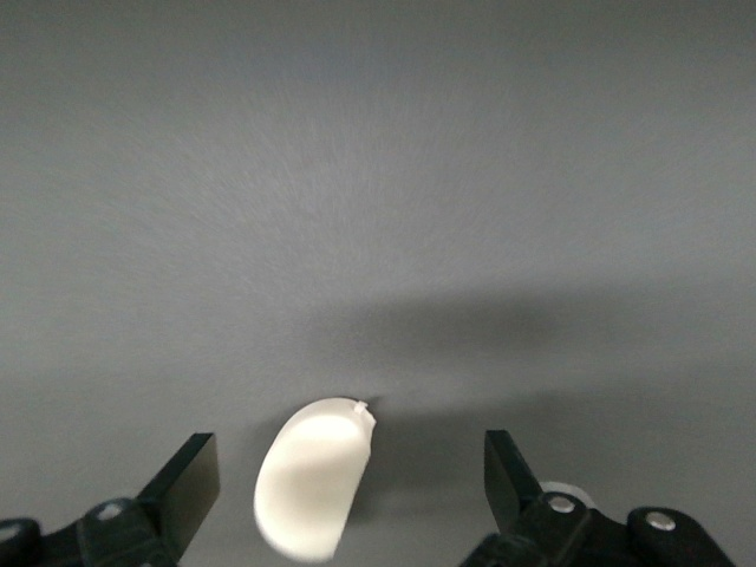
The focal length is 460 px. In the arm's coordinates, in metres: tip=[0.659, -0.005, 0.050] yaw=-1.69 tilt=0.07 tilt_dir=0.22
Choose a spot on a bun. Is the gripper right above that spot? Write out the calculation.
Bun: pixel (313, 480)
Going straight down, the gripper lands at: (360, 427)
Offset right in the picture ≈ -0.019 m
Offset up in the picture ≈ -0.018 m
Picture right, in the arm's axes = (cos(yaw), sin(yaw)) = (cos(-1.69), sin(-1.69)) = (-0.119, -0.993)
Picture up, in the arm's axes = (-sin(yaw), cos(yaw)) = (0.993, -0.119)
Move = offset right × picture right + offset up × picture up = -0.019 × (-0.119, -0.993) + (-0.018) × (0.993, -0.119) = (-0.016, 0.021) m
Target = tip + move = (0.659, -0.005) + (-0.016, 0.021) = (0.643, 0.016) m
Distance to move = √((-0.016)² + 0.021²) = 0.026 m
Lined up (within 0.02 m)? 0.026 ≥ 0.02, so no
